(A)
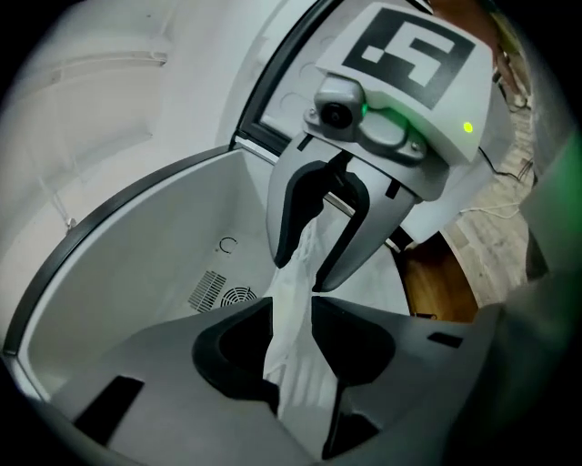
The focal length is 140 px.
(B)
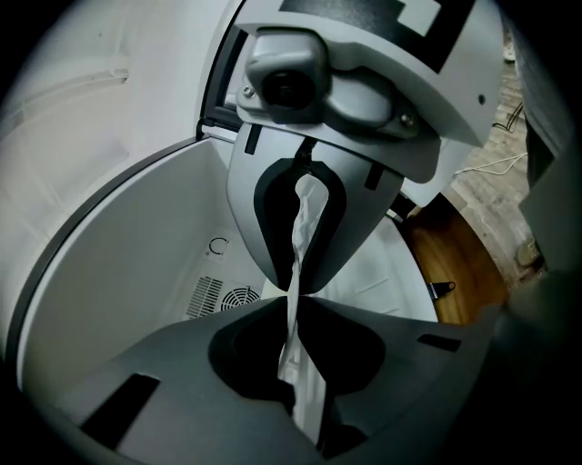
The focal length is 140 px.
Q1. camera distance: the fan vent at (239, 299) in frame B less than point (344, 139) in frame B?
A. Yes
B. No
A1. B.

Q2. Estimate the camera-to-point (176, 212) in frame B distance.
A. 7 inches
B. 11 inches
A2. A.

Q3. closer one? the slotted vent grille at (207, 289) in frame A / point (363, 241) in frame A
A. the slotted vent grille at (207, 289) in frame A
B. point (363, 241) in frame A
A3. B.

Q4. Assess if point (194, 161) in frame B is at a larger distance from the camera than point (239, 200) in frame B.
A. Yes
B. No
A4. A.

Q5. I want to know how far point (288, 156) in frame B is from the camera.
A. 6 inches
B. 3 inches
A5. B.

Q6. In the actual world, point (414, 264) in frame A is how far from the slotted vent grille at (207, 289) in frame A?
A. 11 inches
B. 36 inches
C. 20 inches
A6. C.

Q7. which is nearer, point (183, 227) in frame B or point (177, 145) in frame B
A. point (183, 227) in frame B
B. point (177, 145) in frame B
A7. B.

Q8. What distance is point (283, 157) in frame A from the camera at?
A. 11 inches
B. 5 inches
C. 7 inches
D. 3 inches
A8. B.

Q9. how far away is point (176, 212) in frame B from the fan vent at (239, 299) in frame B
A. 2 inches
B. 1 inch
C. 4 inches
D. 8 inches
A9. D.

